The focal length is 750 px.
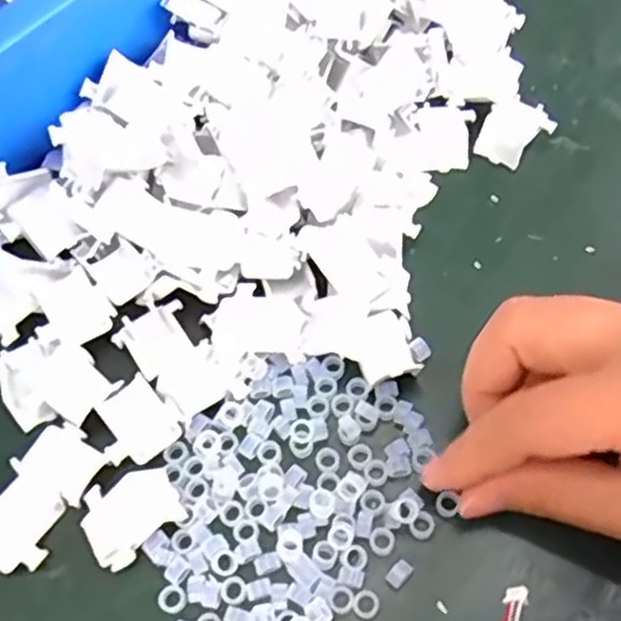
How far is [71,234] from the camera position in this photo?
0.32m

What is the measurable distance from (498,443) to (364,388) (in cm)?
6.9

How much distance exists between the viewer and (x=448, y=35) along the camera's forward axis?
0.35 m

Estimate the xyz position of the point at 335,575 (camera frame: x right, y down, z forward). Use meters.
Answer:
(0.009, 0.091, 0.256)

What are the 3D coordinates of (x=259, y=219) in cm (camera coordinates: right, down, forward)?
(-2.1, -3.7, 30.6)

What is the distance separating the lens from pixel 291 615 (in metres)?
0.25

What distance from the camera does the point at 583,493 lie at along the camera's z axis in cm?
23.1

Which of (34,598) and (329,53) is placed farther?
(329,53)

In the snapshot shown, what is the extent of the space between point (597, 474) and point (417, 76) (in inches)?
7.93

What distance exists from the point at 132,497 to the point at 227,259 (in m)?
0.10

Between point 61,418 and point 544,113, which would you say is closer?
point 61,418

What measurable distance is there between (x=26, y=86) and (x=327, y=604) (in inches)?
9.34

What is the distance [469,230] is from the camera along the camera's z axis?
32.2cm

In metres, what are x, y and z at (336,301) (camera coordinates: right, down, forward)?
(0.010, -0.003, 0.297)

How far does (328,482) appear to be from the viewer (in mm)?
275

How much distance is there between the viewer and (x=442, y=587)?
255 millimetres

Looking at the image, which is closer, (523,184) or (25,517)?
(25,517)

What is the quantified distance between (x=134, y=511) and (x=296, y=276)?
0.351ft

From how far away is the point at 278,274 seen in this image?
0.988 ft

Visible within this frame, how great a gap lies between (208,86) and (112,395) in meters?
0.14

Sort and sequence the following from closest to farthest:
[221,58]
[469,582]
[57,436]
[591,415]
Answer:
[591,415] → [469,582] → [57,436] → [221,58]

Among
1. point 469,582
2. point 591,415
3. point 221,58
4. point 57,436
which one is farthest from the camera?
point 221,58

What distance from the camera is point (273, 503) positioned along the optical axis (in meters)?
0.27
